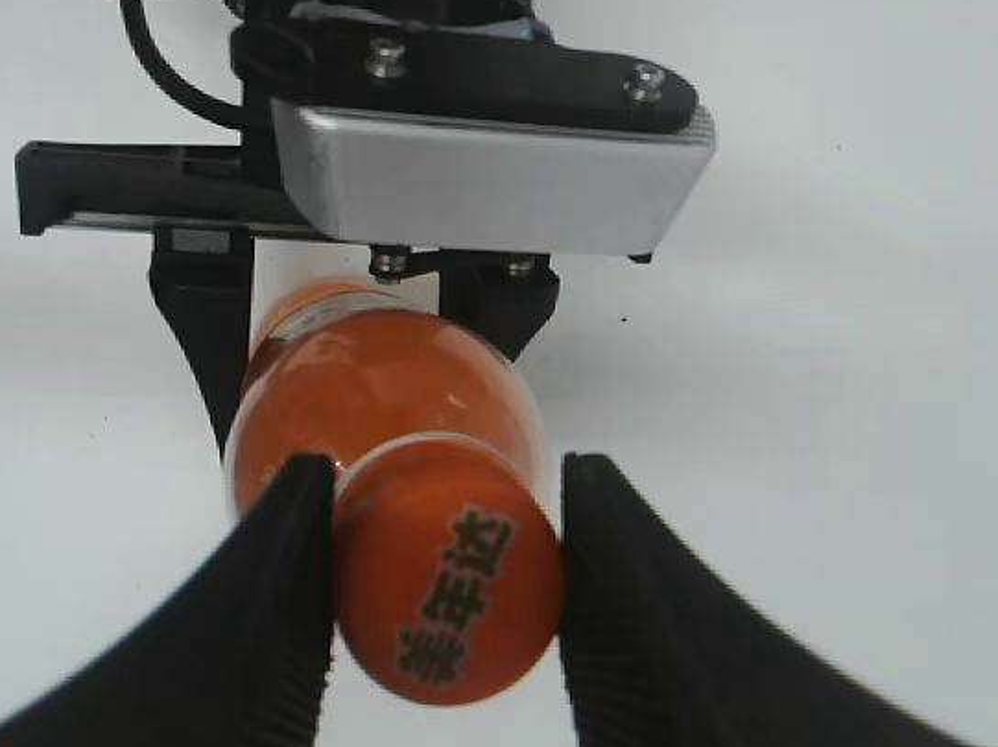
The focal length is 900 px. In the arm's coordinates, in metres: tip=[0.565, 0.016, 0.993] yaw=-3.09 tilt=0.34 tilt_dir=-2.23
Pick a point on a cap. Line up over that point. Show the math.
Cap: pixel (451, 585)
Where the gripper would land: (451, 530)
Offset right in the image ≈ -0.002 m
Offset up in the image ≈ -0.004 m
Image right, in the arm's axes = (cos(yaw), sin(yaw)) = (cos(-3.09), sin(-3.09)) = (-0.999, -0.052)
Image up, in the arm's axes = (-sin(yaw), cos(yaw)) = (0.052, -0.999)
Move = offset right · image right + offset up · image up = -0.002 · (-0.999, -0.052) + (-0.004) · (0.052, -0.999) = (0.002, 0.004) m
Goal = tip + move = (0.565, 0.016) + (0.002, 0.004) = (0.567, 0.020) m
Distance to move = √(0.002² + 0.004²) = 0.004 m
Already lined up (within 0.02 m)? 0.004 < 0.02, so yes
